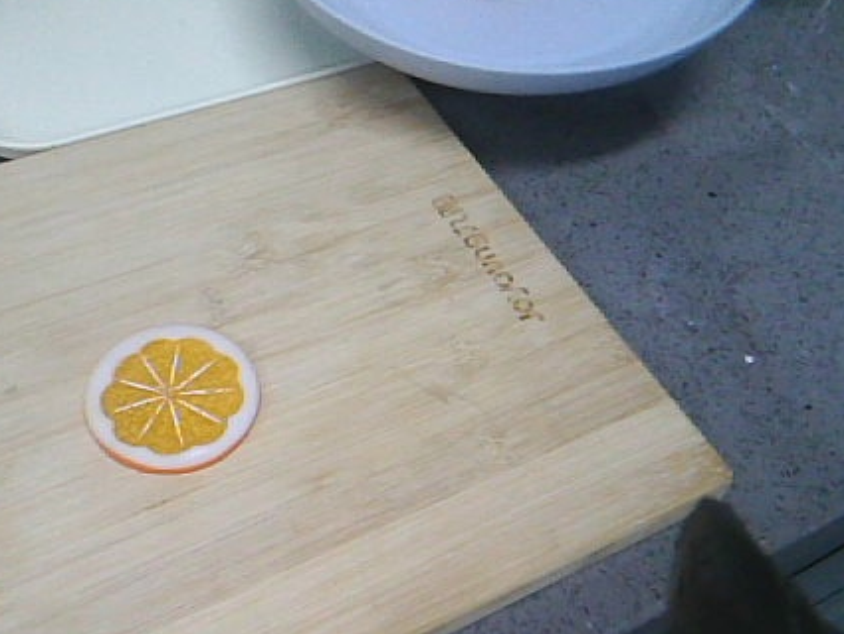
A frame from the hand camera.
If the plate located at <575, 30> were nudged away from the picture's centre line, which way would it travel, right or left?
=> right
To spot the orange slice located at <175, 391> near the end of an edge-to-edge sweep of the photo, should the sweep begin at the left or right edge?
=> right
